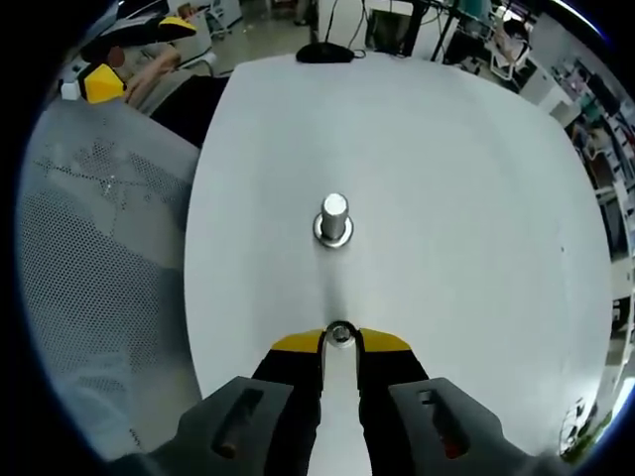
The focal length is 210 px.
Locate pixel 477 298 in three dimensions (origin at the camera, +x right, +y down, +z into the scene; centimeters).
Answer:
(17.1, 7.0, 19.3)

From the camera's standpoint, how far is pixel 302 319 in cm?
18.7

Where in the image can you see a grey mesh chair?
(89, 258)

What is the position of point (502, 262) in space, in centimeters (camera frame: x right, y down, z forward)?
(22.5, 3.0, 20.6)

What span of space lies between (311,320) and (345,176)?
158 millimetres

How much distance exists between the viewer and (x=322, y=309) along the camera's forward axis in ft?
0.623

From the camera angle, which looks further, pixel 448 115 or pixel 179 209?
pixel 448 115

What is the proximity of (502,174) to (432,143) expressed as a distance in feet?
0.463

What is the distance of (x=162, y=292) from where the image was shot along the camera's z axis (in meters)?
0.189

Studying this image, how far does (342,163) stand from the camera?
23.4cm

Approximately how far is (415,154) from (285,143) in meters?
0.168

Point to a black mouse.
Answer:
[325, 55]

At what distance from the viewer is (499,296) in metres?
0.194

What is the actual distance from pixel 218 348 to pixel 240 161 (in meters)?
0.220

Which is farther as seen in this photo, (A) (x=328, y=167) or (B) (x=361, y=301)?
(A) (x=328, y=167)

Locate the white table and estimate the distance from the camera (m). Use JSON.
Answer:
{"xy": [456, 198], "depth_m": 0.227}

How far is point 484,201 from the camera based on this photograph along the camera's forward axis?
0.228 m

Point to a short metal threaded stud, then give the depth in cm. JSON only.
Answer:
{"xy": [333, 218], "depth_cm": 14.7}

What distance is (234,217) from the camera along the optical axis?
21.3 centimetres

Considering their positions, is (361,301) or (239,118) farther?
(239,118)

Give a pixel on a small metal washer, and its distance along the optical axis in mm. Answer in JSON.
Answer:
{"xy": [341, 333], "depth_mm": 126}

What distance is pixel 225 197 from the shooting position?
22.0 centimetres
